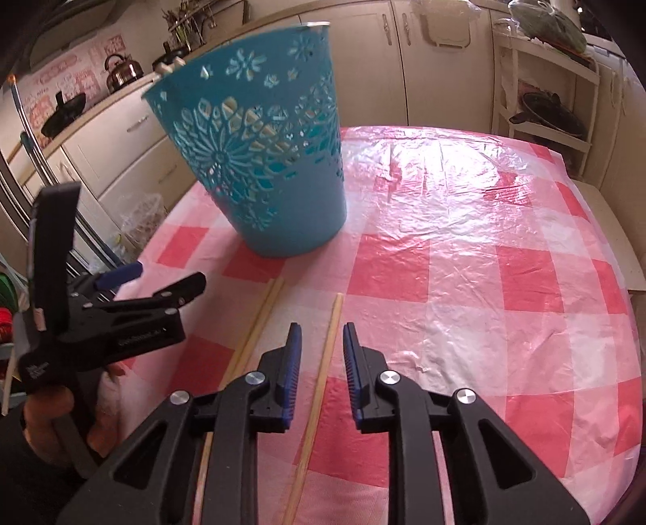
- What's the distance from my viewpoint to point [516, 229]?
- around 6.4 inches
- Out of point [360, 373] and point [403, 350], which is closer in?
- point [360, 373]
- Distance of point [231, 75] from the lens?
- around 3.2 inches
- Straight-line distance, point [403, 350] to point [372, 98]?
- around 41.6 inches
